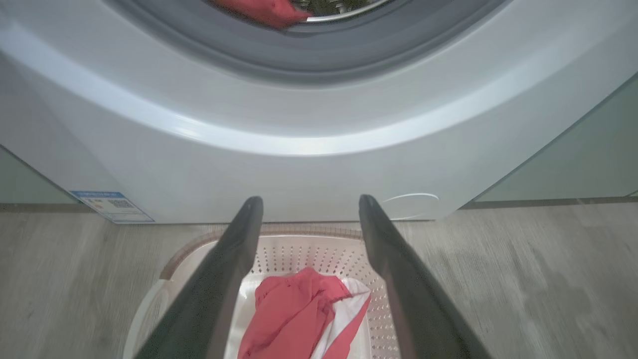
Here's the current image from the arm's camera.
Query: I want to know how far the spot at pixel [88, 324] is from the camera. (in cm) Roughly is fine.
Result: 38
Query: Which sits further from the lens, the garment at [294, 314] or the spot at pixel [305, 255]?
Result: spot at pixel [305, 255]
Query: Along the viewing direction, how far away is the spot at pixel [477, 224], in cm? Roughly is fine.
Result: 55
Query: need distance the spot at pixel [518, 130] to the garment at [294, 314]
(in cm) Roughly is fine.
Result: 36
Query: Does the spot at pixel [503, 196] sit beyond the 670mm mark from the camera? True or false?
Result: false
